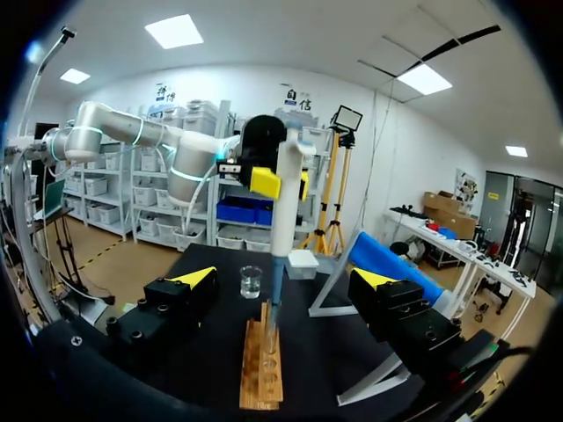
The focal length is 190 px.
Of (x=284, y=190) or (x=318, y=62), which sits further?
(x=318, y=62)

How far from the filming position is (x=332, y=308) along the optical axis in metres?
0.472

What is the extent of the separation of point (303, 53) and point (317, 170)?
154.4cm

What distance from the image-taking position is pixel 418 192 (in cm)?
266.4

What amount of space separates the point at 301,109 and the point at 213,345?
8.370 feet

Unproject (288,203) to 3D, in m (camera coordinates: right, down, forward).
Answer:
(0.003, -0.002, 0.183)

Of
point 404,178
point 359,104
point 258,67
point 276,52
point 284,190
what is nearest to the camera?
point 284,190

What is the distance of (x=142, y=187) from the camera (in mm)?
1725

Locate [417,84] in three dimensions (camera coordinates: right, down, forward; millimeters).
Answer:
(1769, -1614, 1608)

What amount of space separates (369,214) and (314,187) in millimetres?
1029

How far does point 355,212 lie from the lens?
2594 mm

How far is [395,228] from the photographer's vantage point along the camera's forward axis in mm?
2665

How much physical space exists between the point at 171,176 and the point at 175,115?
1870mm

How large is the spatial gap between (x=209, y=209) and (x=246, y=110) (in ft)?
4.498

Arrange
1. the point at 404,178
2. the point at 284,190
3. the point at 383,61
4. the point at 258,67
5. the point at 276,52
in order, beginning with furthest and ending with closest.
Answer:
the point at 404,178, the point at 258,67, the point at 276,52, the point at 383,61, the point at 284,190

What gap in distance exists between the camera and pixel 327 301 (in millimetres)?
520

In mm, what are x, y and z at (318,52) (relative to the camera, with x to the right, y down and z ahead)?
(389, -1824, 1631)

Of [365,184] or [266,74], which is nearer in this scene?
[266,74]

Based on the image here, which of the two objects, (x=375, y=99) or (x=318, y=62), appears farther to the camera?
(x=375, y=99)

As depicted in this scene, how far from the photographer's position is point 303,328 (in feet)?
1.317

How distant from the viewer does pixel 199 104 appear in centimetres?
163.4

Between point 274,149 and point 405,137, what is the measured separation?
10.332ft

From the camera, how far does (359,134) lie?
2383 mm
